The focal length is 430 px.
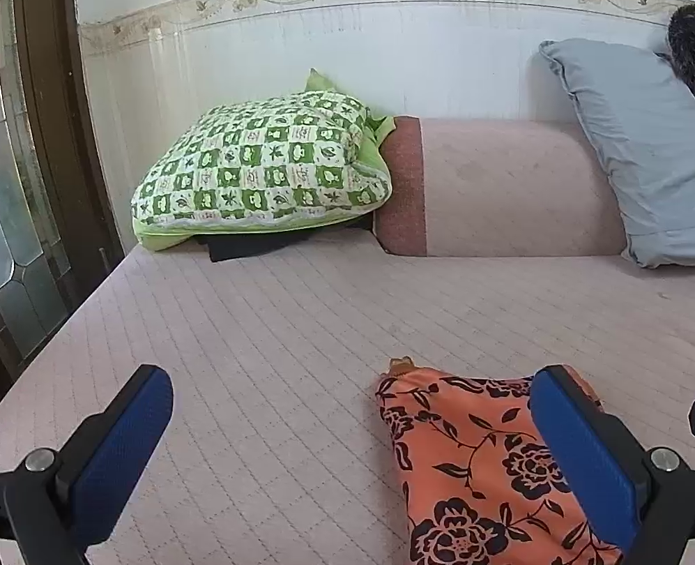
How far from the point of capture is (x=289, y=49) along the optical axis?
98.8cm

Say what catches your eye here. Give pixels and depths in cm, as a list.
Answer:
- grey-blue pillow (650, 151): 65.4 cm
- pink quilted bed (246, 360): 58.5 cm
- pink bolster (497, 192): 79.9 cm
- green checked pillow (260, 171): 72.1 cm
- folded orange garment (483, 492): 32.9 cm

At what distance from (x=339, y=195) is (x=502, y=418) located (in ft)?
1.470

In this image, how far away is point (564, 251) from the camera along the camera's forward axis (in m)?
0.811

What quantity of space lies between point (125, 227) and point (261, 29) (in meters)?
0.775

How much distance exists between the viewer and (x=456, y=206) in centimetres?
81.3

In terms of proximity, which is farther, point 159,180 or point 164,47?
point 164,47

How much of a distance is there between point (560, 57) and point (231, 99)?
2.866ft

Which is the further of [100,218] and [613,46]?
[100,218]

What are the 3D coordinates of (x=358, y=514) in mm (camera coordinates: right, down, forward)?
(11, 227, 375)

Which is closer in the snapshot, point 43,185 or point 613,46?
point 613,46

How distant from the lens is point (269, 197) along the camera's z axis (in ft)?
2.397

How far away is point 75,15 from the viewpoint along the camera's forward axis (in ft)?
2.865

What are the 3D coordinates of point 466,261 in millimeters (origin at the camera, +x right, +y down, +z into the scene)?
(231, -39, 809)

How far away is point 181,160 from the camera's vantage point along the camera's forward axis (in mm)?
782

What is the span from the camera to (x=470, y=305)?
672 millimetres

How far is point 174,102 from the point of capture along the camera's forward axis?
3.615ft

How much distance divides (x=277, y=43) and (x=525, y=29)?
64.8cm
